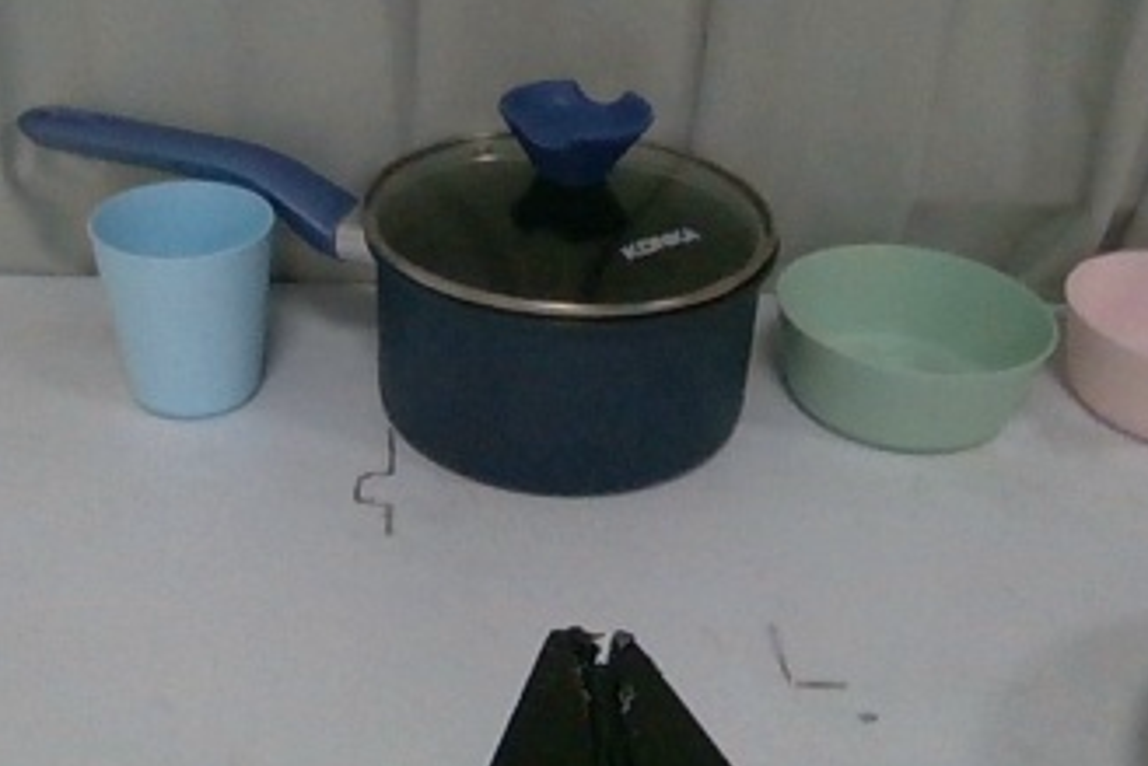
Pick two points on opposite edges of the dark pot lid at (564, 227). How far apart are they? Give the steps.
True size: about 16.6 cm
Edge pixels: (364, 213), (776, 242)
Size in the image = sqrt((776 - 364)^2 + (242 - 213)^2) = 413 px
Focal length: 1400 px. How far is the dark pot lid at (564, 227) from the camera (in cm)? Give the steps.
Distance = focal length * true size / size in the image = 1400 * 16.6 / 413 = 56.3 cm
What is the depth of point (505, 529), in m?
0.550
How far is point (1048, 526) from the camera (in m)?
0.558
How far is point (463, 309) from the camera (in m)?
0.525
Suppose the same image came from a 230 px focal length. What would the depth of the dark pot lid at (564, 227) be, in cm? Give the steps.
Distance = focal length * true size / size in the image = 230 * 16.6 / 413 = 9.2 cm
